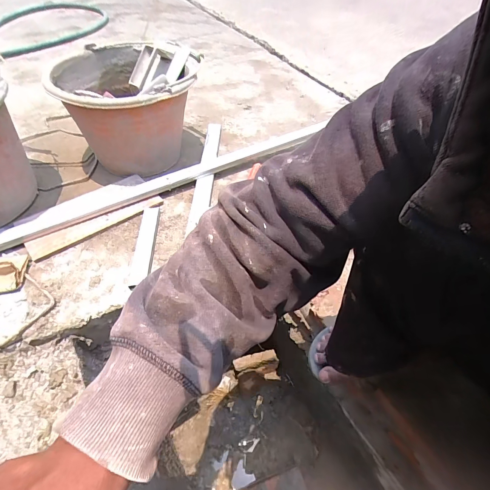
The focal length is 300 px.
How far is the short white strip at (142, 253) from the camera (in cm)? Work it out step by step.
Endpoints: (151, 208), (137, 285)
Physical size ≈ 14.4 cm
Size in pixels = √((151 - 137)² + (285 - 208)²) = 78 px
Distance = focal length × physical size / size in pixels = 300 × 14.4 / 78 = 55.4 cm
